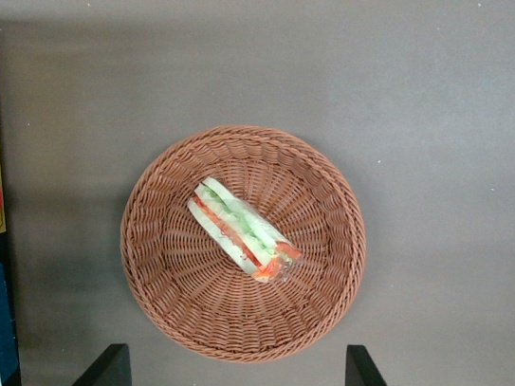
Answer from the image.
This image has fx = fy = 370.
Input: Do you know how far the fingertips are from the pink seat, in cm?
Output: No pink seat visible
Input: Find the sandwich. Give the pixel, then the depth in cm.
Output: (242, 230), 38.1 centimeters
Input: Point to the round brown wicker basket, then give the depth in cm.
Output: (152, 275), 46.9 centimeters
